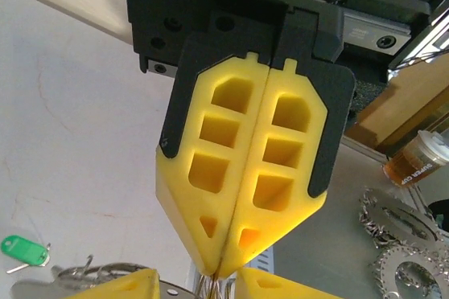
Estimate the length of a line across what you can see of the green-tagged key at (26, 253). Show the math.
Actual size ≈ 3.3 cm
Edges: (23, 237), (29, 266)
Apparent size = √((29 - 23)² + (266 - 237)²) = 30 px
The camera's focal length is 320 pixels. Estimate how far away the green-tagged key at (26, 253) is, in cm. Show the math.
Distance = focal length · actual size / apparent size = 320 · 3.3 / 30 = 35.2 cm
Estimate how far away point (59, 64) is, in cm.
55.8
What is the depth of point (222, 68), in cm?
9.2
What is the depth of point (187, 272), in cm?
40.1
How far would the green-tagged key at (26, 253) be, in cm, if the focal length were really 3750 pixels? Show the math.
Distance = focal length · actual size / apparent size = 3750 · 3.3 / 30 = 412.5 cm
